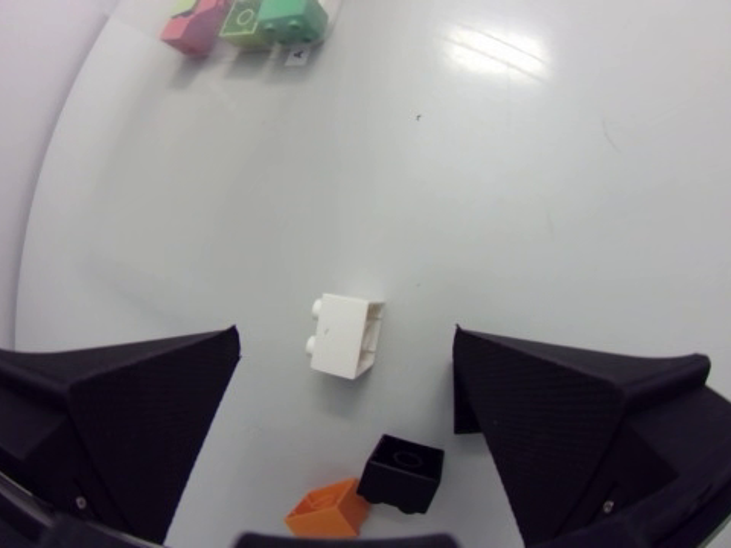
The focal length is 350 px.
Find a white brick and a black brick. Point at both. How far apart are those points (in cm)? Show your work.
White brick: at (343, 335), depth ≈ 13.1 cm
Black brick: at (402, 468), depth ≈ 11.8 cm
Gap in the image plane ≈ 6.0 cm
Depth gap = 13.1 - 11.8 = 1.3 cm
Straight-line distance = sqrt(gap in the image plane^2 + depth gap^2) = sqrt(6.0^2 + 1.3^2) = 6.1 cm
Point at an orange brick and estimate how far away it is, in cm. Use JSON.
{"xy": [328, 510], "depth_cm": 12.0}
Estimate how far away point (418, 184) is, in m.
0.16
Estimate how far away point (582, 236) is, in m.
0.13
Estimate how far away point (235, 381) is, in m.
0.18
